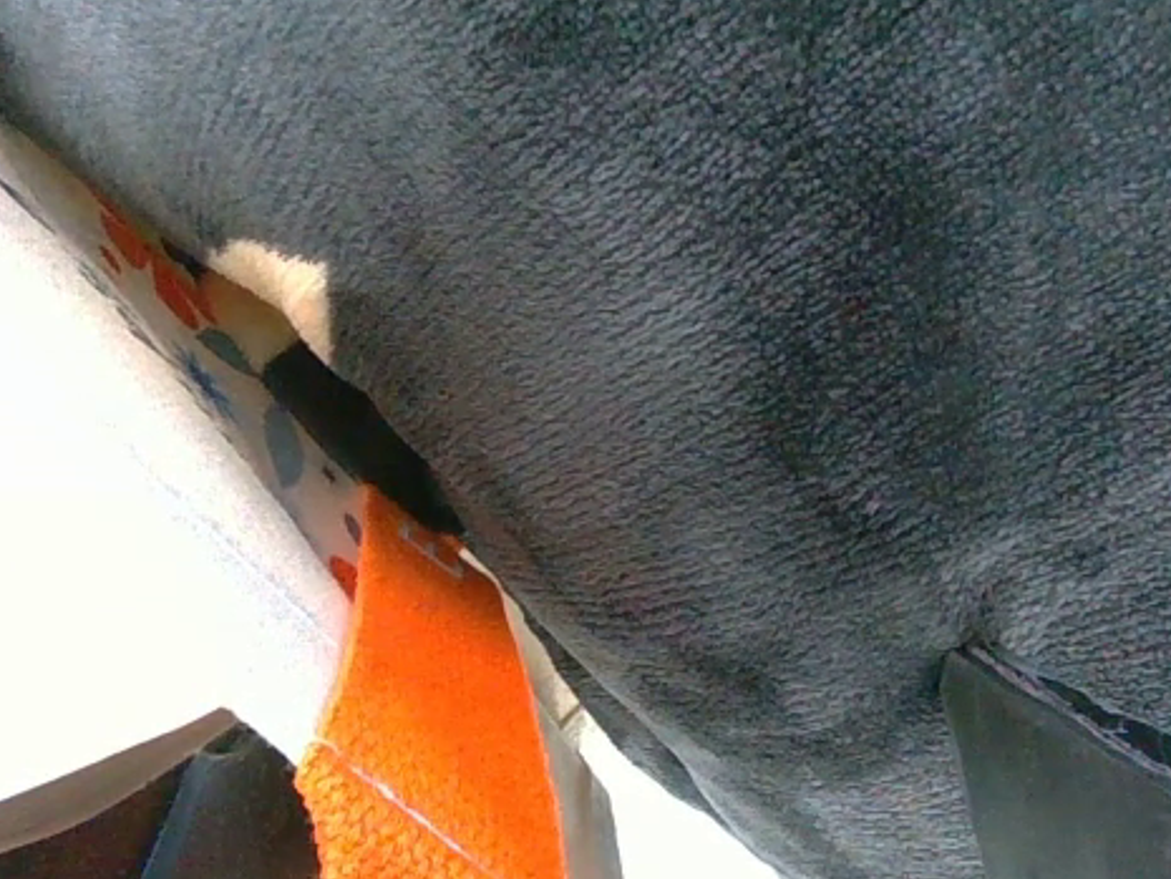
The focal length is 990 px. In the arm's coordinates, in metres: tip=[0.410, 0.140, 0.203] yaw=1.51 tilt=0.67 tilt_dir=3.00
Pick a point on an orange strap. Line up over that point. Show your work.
Orange strap: pixel (421, 779)
Going straight down, the gripper lands at: (659, 632)
Gap right in the image ~ -0.030 m
Gap up in the image ~ -0.004 m
Image right, in the arm's axes = (cos(yaw), sin(yaw)) = (cos(1.51), sin(1.51)) = (0.061, 0.998)
Image up, in the arm's axes = (-sin(yaw), cos(yaw)) = (-0.998, 0.061)
Move = gap right * image right + gap up * image up = -0.030 * (0.061, 0.998) + (-0.004) * (-0.998, 0.061) = (0.002, -0.030) m
Goal = tip + move = (0.410, 0.140) + (0.002, -0.030) = (0.412, 0.110) m
Length of the move = sqrt(0.002**2 + (-0.030)**2) = 0.030 m
Lined up before the move (within 0.02 m)? 0.030 >= 0.02, so no
